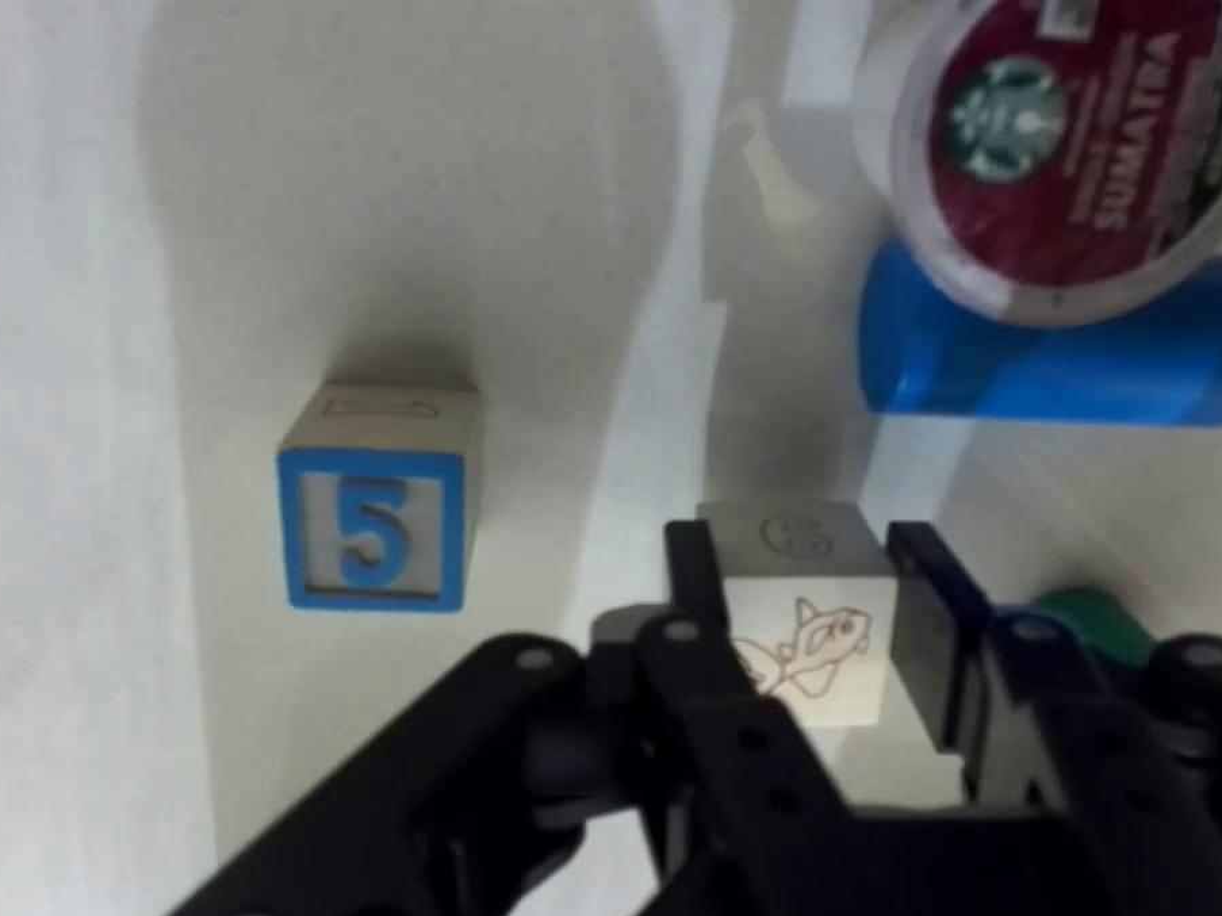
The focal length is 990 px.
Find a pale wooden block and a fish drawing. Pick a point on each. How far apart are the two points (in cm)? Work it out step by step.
Pale wooden block: at (382, 444), depth ≈ 15.4 cm
Fish drawing: at (803, 665), depth ≈ 16.3 cm
Gap across the image ≈ 7.6 cm
Depth gap = 16.3 - 15.4 = 0.9 cm
Distance = √(gap across the image² + depth gap²) = √(7.6² + 0.9²) = 7.7 cm
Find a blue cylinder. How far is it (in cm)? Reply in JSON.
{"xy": [1169, 367], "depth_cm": 15.1}
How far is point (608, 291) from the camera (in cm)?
17.4
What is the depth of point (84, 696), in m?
0.205
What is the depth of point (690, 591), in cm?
14.2
